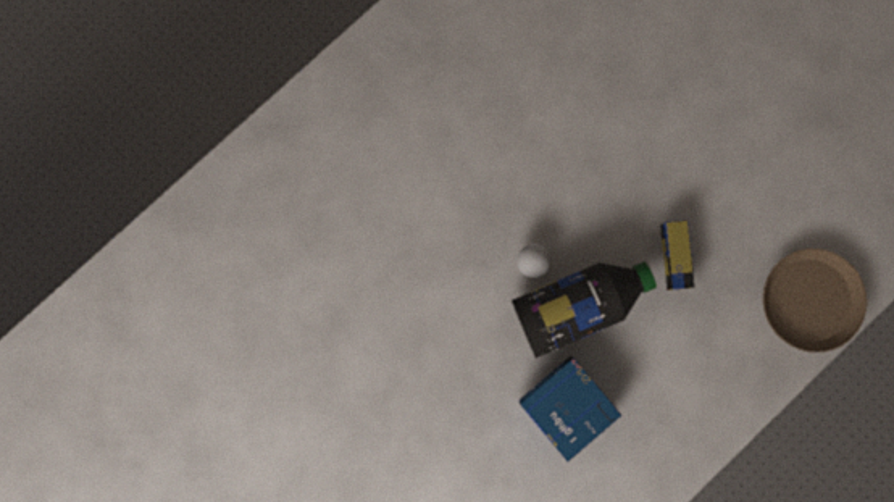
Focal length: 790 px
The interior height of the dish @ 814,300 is 1.3 centimeters.
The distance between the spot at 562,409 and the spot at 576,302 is 10.8 centimeters.
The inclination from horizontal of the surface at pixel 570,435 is 0 degrees.
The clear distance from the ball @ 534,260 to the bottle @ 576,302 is 1.2 centimeters.
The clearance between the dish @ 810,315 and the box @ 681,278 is 7.4 centimeters.
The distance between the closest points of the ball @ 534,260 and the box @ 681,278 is 12.1 centimeters.
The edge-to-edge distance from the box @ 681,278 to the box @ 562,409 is 12.3 centimeters.
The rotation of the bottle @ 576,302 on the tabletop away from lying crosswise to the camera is 23 degrees.
